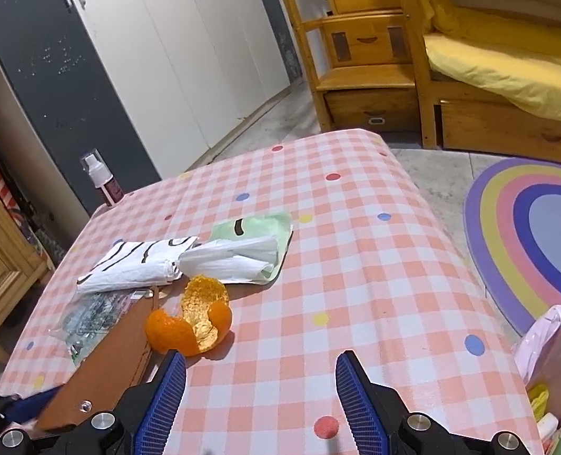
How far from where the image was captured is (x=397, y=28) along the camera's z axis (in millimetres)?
1223

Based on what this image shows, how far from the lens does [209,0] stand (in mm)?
1526

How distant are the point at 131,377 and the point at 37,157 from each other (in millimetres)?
1143

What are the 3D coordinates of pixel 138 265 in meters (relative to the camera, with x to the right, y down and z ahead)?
(-0.124, 0.031, 0.265)

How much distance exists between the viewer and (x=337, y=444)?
0.130 metres

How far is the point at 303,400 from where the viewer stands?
15.5 cm

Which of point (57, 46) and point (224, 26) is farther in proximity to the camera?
point (224, 26)

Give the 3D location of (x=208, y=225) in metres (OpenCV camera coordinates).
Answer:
(-0.073, -0.002, 0.326)

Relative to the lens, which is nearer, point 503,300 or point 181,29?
point 503,300

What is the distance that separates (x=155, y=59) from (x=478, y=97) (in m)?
1.337

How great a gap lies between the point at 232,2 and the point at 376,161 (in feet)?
6.463

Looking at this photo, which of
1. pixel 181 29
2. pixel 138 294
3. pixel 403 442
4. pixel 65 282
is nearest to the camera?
pixel 403 442

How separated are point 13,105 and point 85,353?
3.527 feet

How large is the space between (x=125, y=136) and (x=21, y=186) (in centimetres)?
55.9

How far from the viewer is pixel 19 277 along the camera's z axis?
918 millimetres

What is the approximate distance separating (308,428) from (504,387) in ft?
0.371

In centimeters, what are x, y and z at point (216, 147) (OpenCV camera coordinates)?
(-33.6, -44.2, 170.3)

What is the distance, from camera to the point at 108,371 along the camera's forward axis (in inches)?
7.17

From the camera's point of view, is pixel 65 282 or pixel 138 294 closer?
pixel 138 294

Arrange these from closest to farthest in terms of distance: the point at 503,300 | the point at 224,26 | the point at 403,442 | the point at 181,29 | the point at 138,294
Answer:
the point at 403,442, the point at 138,294, the point at 503,300, the point at 181,29, the point at 224,26

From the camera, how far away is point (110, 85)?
107.6 centimetres

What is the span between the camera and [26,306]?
1.093 m

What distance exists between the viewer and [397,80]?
3.760ft
